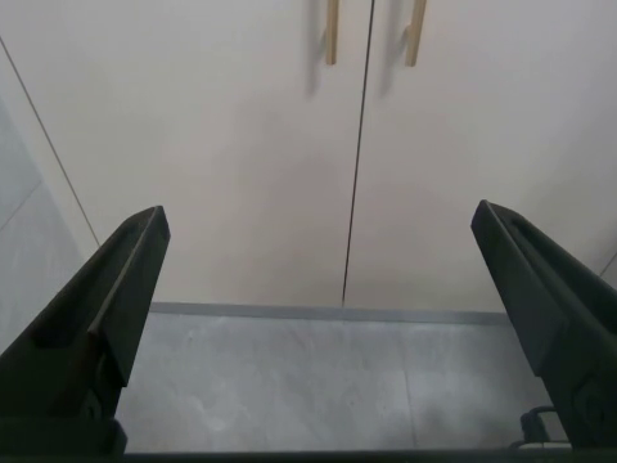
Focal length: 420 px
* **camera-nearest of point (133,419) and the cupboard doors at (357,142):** the cupboard doors at (357,142)
